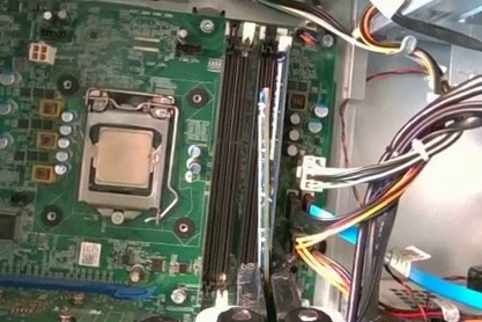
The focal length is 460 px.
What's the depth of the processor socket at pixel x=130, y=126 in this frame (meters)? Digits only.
0.263
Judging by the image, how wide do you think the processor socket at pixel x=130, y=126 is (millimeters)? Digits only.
50
